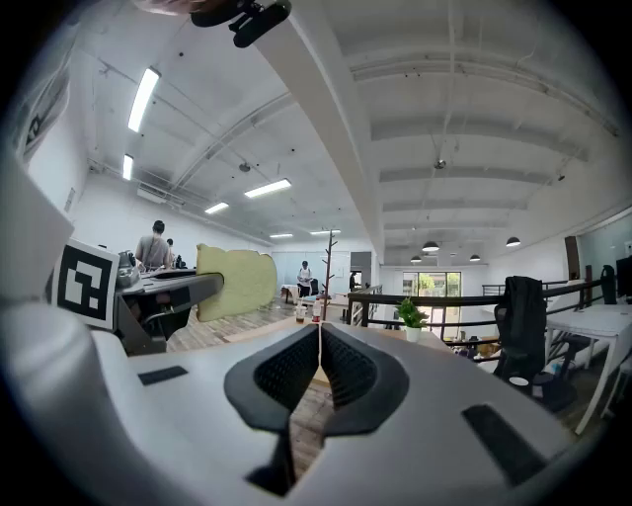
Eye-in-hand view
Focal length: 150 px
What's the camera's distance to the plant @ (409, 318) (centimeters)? The camera is 82.5 cm from the plant @ (409, 318).
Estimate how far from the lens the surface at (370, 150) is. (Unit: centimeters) Around 261.3 cm.
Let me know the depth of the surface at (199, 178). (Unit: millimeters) I'd estimate 3552 mm.
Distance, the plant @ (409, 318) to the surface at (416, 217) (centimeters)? Straight line: 550.8 cm.
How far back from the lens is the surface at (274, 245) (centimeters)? It's 711.7 cm away.
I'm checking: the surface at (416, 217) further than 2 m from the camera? yes
